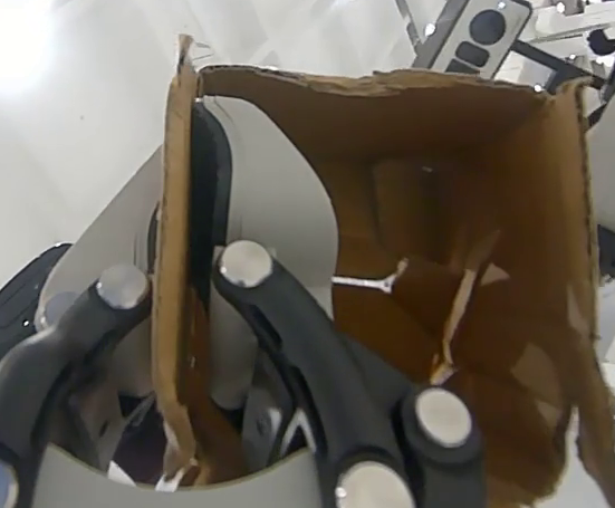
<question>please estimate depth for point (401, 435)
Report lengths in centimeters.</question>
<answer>8.0 centimeters.</answer>
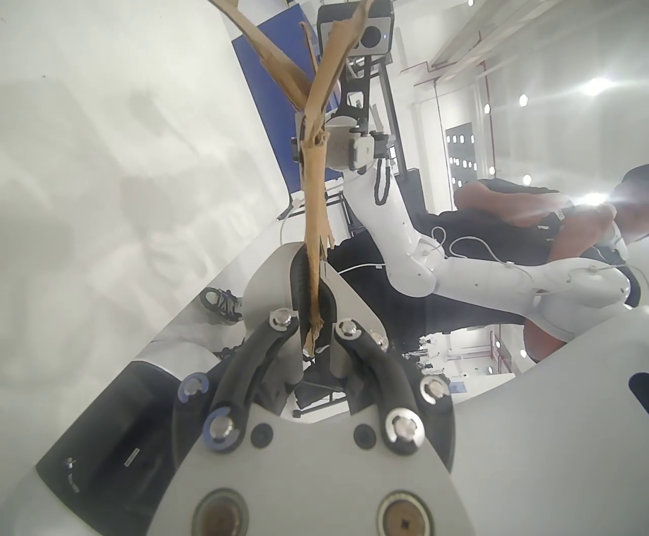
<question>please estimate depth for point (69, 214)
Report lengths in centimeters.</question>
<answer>17.5 centimeters.</answer>
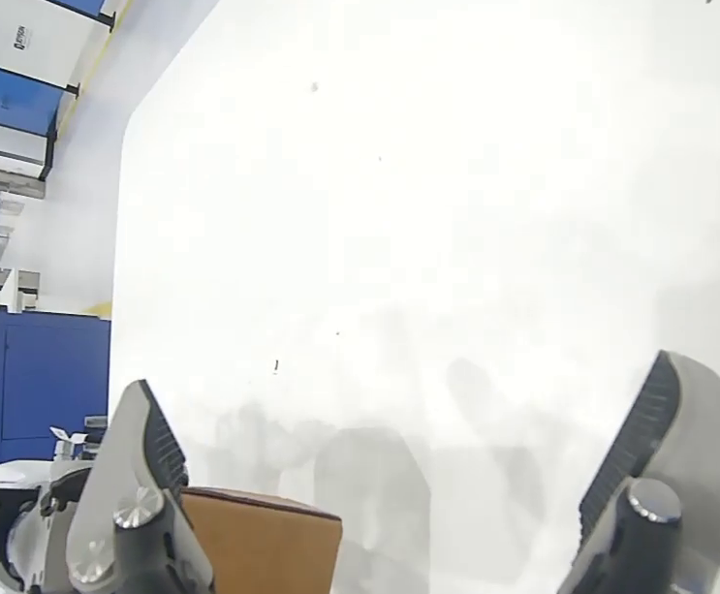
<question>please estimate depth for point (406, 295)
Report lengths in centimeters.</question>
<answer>26.1 centimeters.</answer>
